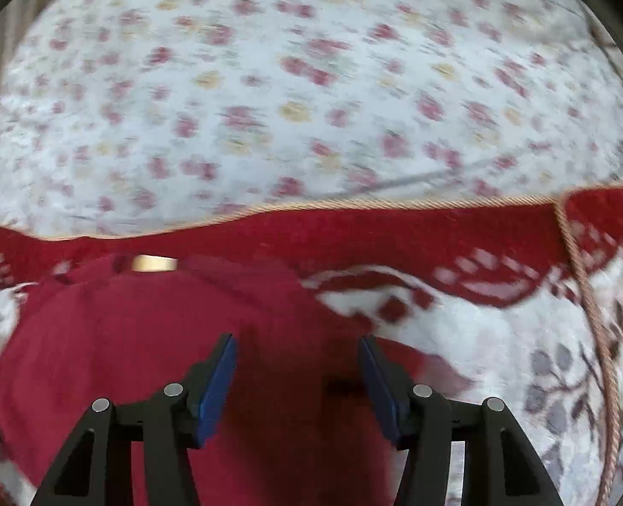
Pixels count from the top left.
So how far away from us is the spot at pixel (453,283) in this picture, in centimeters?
19.5
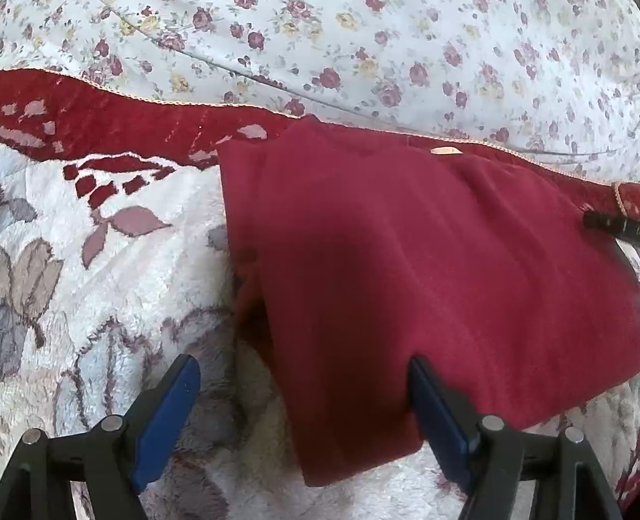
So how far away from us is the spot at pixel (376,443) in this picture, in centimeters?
10.5
